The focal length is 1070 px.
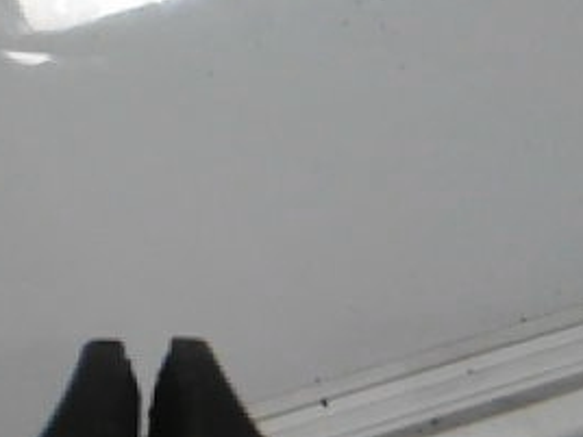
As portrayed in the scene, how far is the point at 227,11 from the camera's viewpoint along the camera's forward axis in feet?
0.555

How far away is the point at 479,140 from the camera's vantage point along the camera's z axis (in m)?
0.172

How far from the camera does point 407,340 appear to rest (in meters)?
0.165

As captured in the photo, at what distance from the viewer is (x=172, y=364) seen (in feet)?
0.359

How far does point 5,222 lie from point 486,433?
2.87 inches

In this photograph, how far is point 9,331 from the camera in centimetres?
15.6

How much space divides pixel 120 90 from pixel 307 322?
4.5 cm

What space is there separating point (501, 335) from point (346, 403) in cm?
2.7

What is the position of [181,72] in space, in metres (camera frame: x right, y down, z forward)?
(-0.017, -0.023, 0.166)

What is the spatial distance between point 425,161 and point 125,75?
4.8 centimetres

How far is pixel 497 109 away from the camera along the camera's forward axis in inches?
6.81

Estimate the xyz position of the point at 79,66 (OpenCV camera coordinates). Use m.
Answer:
(-0.033, -0.023, 0.162)

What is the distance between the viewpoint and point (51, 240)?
0.159 metres

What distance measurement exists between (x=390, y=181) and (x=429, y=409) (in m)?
0.036

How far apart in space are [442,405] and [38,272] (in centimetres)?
6.0

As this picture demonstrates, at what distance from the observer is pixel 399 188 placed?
0.168m

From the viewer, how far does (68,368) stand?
0.157 meters

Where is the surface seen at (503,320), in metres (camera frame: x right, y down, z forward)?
(0.031, 0.015, 0.168)
